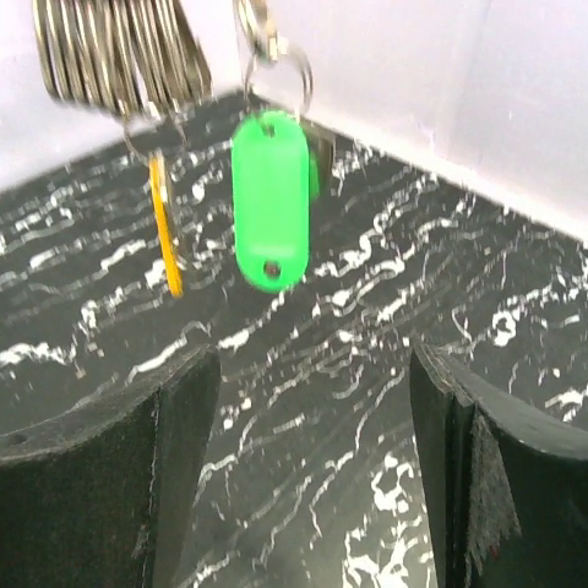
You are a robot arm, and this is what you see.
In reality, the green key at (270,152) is 2 cm wide.
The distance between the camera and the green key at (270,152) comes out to 13 cm.
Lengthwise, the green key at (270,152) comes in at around 5 cm.
